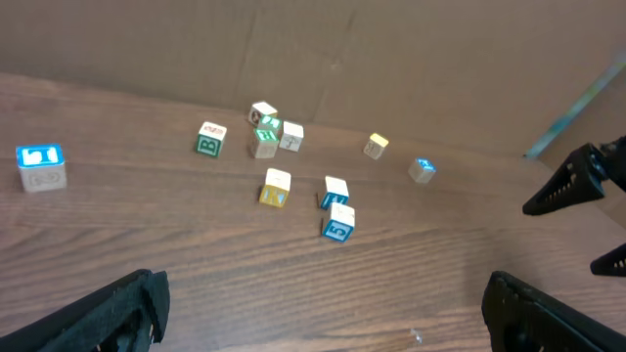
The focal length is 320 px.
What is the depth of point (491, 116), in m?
0.716
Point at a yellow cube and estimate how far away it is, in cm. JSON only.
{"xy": [275, 192], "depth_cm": 37.2}
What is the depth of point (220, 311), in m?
0.264
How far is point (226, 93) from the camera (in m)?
0.511
